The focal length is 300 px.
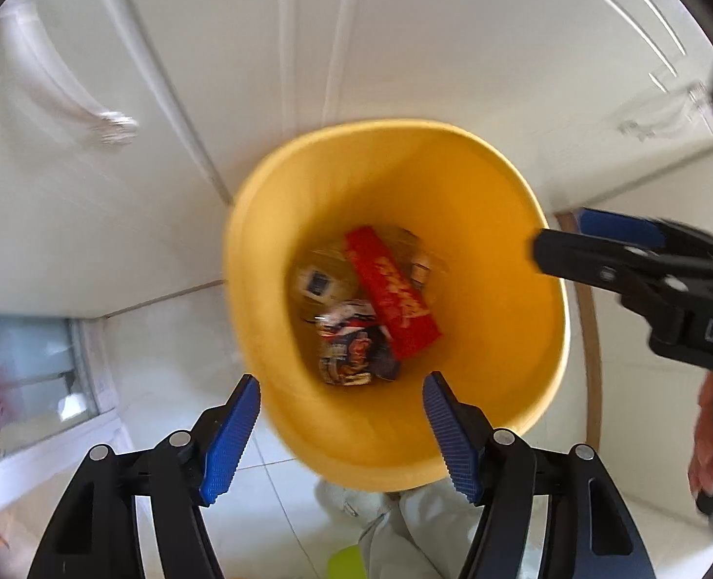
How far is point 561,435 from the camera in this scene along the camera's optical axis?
720mm

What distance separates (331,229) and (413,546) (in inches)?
25.06

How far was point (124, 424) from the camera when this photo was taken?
525mm

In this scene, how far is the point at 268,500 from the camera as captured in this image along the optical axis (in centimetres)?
57.1

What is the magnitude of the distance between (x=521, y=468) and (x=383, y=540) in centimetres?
64.0

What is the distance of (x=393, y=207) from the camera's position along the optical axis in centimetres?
30.3

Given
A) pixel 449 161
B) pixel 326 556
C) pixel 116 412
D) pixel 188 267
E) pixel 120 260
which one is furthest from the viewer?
pixel 326 556

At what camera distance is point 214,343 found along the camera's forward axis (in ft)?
1.942

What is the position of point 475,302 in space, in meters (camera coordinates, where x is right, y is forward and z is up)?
(0.120, 0.286, -0.013)

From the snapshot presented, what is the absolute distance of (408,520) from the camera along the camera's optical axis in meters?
0.495

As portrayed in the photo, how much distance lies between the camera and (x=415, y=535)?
45.4cm

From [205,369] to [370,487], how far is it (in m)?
0.563

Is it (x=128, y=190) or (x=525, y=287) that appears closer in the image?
(x=128, y=190)

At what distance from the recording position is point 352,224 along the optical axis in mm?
323

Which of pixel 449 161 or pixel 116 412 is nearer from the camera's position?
pixel 449 161

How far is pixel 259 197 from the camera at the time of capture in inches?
6.47

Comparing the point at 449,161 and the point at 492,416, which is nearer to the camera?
the point at 492,416

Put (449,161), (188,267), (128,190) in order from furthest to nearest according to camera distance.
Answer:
(188,267)
(449,161)
(128,190)

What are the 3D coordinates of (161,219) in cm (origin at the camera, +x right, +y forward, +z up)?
(-17.4, 22.2, 6.5)

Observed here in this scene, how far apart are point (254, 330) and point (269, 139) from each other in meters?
0.121

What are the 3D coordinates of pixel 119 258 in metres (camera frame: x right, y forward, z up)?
(-0.269, 0.262, 0.039)

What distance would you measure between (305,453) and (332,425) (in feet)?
0.222

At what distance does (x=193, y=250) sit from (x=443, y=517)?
24.73 inches
